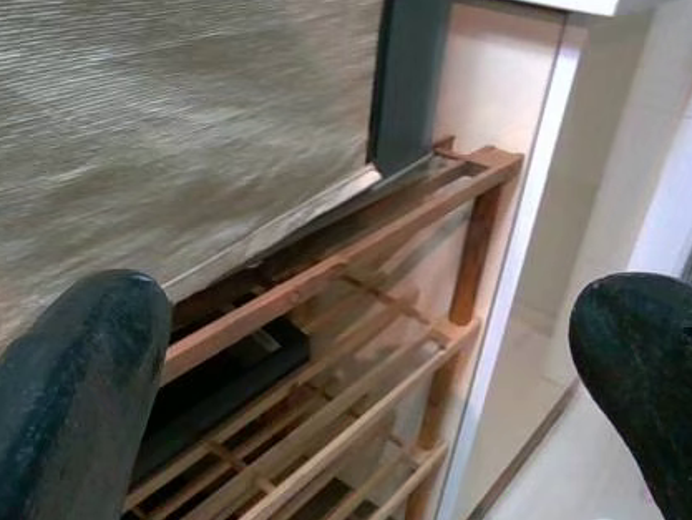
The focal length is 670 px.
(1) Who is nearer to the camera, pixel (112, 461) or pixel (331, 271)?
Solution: pixel (112, 461)
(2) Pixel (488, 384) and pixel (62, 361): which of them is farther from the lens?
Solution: pixel (488, 384)
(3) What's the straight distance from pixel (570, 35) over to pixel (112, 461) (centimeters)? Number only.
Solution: 55.2
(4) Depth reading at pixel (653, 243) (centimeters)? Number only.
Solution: 109.0
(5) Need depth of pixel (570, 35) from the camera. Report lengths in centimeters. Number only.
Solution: 54.7
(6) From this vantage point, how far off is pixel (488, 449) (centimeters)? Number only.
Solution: 88.6
